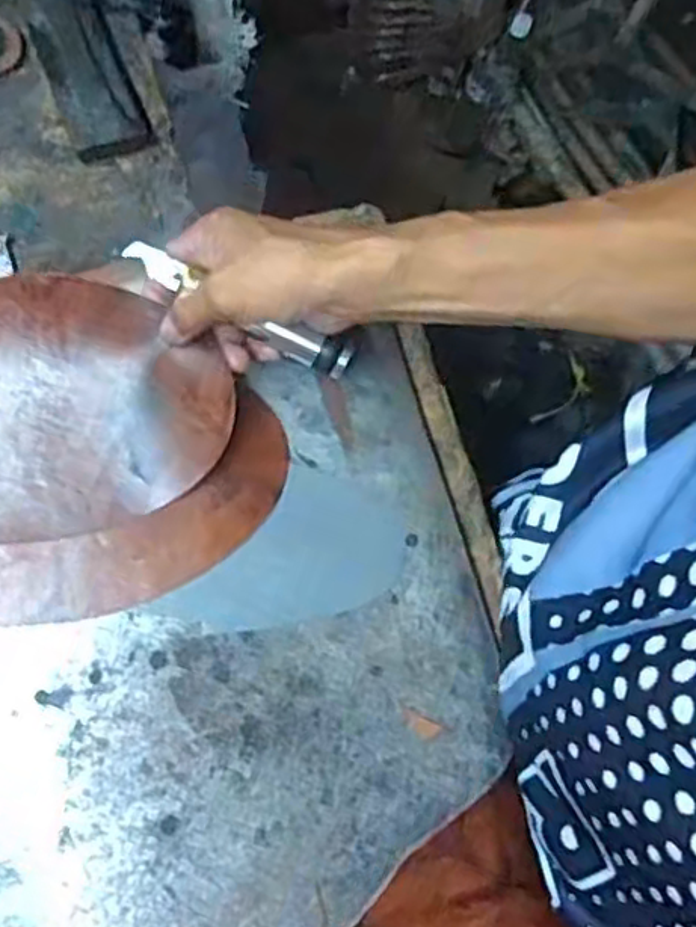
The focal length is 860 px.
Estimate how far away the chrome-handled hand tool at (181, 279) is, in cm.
49.7
